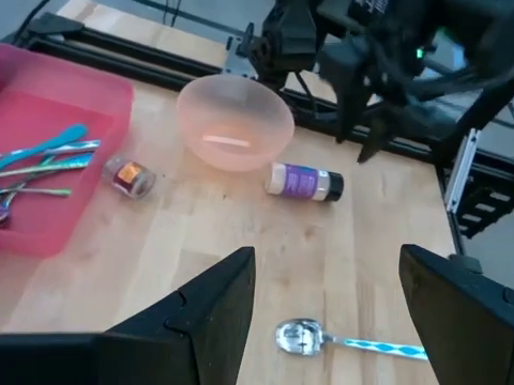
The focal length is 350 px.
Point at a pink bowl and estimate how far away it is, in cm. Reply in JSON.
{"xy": [233, 117], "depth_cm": 56.9}
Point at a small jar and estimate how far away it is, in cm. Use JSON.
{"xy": [301, 182], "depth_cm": 50.2}
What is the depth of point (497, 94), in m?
0.552
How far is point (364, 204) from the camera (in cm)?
56.9
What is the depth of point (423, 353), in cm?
43.8
